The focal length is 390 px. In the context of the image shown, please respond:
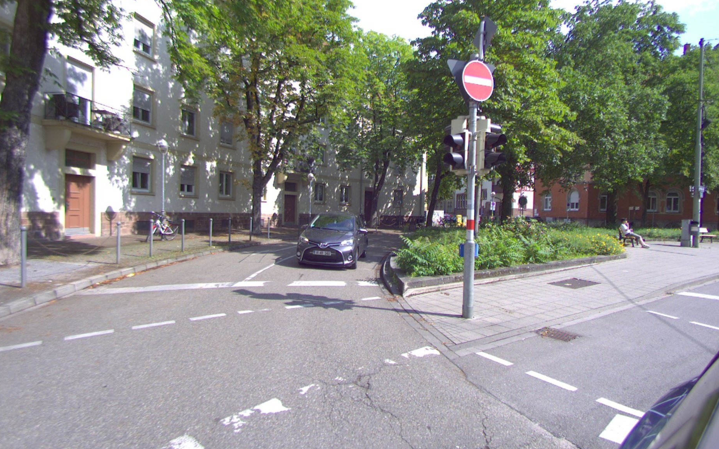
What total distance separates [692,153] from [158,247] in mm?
28930

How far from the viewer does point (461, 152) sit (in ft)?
18.7

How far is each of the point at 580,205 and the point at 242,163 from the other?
3924cm

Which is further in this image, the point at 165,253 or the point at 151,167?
the point at 151,167

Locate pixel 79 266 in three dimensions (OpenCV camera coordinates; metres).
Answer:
(-6.22, 0.89, 8.43)

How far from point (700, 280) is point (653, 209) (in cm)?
4143

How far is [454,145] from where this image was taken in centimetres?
597

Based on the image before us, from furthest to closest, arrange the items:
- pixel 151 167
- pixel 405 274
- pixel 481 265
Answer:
pixel 151 167 → pixel 481 265 → pixel 405 274

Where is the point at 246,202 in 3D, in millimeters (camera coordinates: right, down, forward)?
(-7260, -1341, 24571)

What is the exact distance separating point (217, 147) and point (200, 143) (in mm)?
1376

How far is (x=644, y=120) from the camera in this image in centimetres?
1944

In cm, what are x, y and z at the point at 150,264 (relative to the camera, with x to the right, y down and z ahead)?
(-537, 99, 979)

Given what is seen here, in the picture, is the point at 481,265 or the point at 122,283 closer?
the point at 122,283

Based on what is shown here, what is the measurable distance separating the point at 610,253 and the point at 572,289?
5.80 m

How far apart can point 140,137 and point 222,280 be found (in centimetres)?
1259

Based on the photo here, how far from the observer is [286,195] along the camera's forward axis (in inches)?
1114

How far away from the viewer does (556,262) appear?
1080 cm

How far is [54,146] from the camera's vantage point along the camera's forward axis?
12821 mm

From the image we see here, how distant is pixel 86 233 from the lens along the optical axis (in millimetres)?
14581

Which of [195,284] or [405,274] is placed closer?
[195,284]

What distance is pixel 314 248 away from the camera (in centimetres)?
1009

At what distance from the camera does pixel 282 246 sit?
15478 mm

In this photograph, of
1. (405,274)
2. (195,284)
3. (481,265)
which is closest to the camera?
(195,284)
